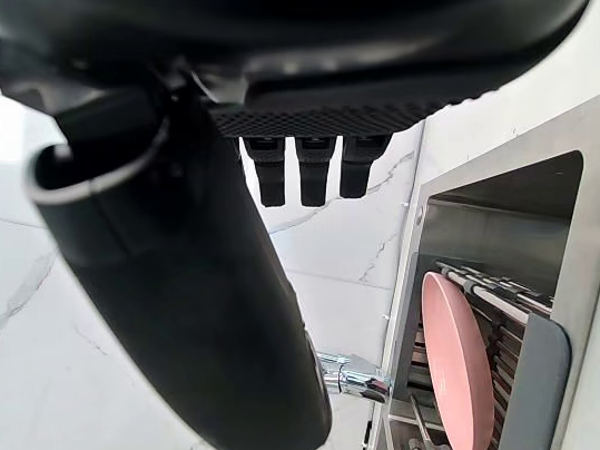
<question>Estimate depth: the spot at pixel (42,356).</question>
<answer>26.4in.</answer>
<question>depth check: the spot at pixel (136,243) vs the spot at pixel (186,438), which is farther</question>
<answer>The spot at pixel (186,438).</answer>
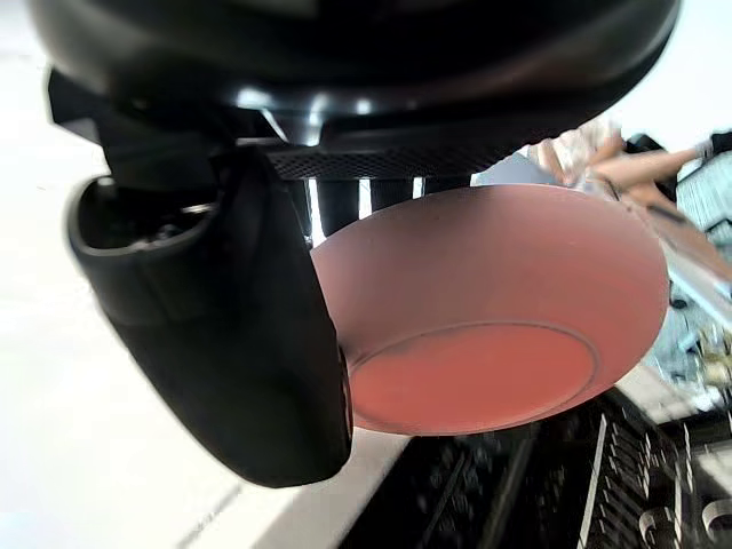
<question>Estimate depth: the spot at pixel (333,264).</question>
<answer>3.7in.</answer>
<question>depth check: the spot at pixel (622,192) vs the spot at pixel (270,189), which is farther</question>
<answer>The spot at pixel (622,192).</answer>
